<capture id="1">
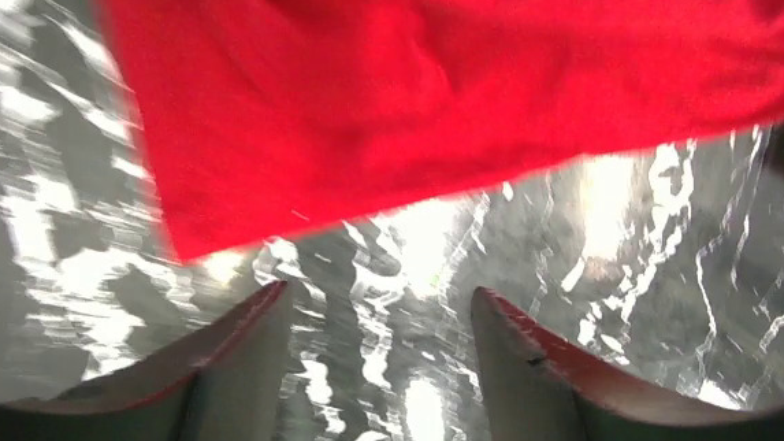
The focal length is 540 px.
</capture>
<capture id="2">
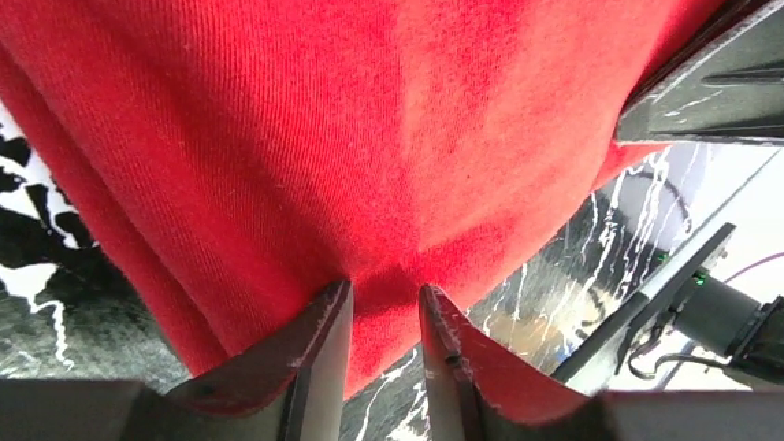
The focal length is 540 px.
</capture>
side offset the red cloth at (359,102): left: 0.4 centimetres
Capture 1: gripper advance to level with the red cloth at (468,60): 12.8 centimetres
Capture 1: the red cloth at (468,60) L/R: right
